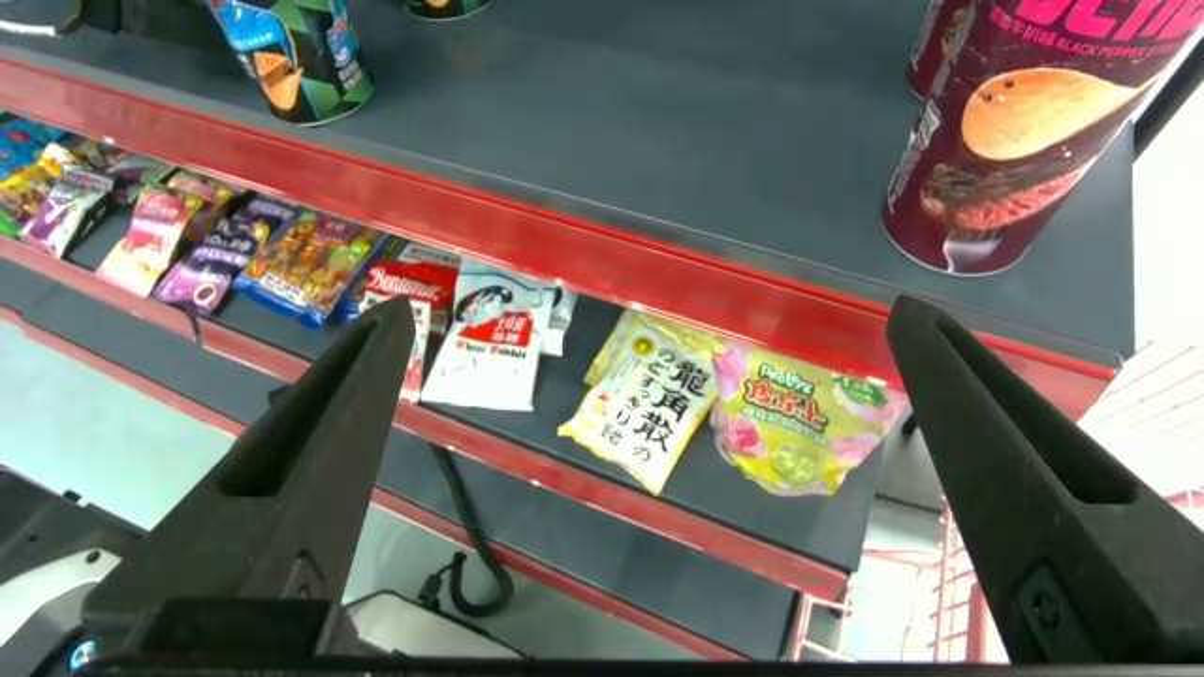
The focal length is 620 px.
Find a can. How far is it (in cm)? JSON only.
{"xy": [1046, 76], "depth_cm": 19.4}
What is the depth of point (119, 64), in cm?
41.7
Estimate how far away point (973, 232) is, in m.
0.249
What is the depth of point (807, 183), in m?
0.309
